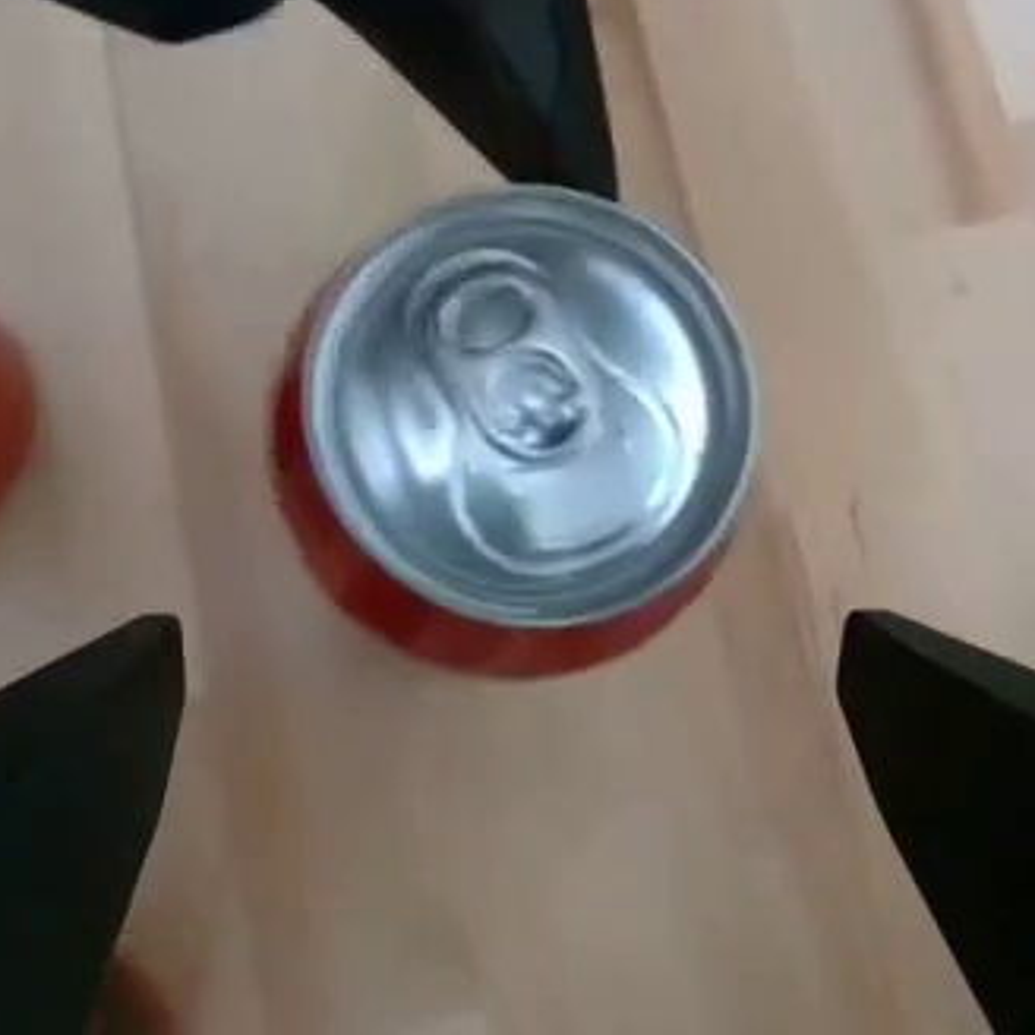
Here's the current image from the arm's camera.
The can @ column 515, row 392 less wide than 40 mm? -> No
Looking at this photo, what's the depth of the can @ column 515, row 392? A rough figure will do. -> 115 mm
